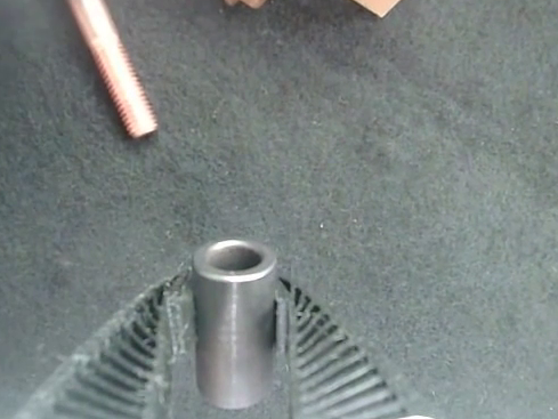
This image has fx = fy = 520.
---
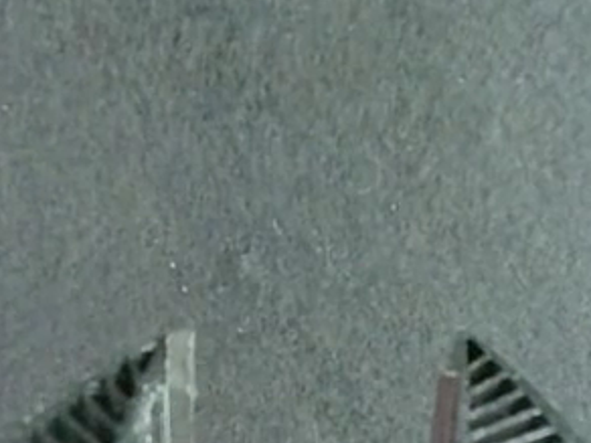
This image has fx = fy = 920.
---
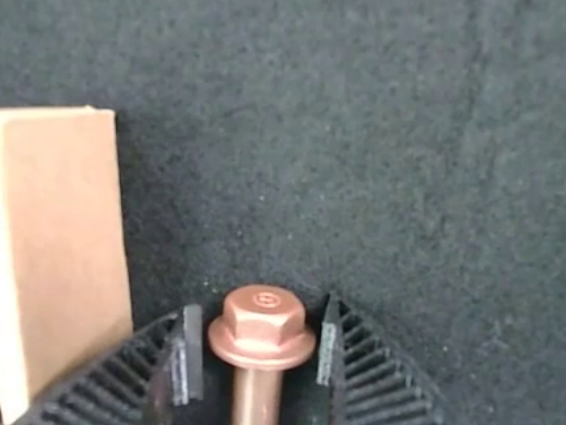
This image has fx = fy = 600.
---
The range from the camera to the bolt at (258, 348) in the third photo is twelve centimetres.
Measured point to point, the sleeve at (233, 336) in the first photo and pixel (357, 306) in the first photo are eight centimetres apart.
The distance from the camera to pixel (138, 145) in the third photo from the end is seventeen centimetres.
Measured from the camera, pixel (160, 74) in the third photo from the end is seventeen centimetres away.
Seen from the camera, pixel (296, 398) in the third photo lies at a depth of sixteen centimetres.
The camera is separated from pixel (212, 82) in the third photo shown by thirteen centimetres.
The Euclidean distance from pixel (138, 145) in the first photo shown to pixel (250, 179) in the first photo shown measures four centimetres.
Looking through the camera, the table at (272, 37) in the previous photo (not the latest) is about twenty centimetres away.
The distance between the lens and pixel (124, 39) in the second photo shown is twenty centimetres.
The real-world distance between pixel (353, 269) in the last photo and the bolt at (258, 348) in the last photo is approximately three centimetres.
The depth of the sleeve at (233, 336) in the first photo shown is eleven centimetres.
